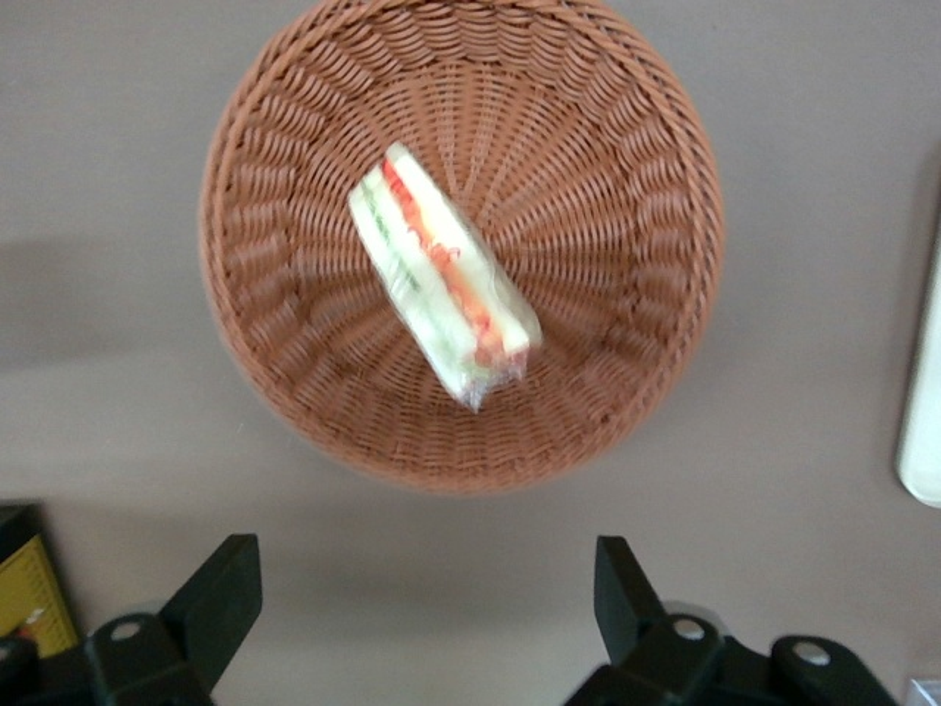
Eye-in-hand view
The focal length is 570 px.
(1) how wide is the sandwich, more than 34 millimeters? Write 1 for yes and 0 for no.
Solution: 1
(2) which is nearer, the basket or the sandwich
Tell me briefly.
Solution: The nearer one is the sandwich.
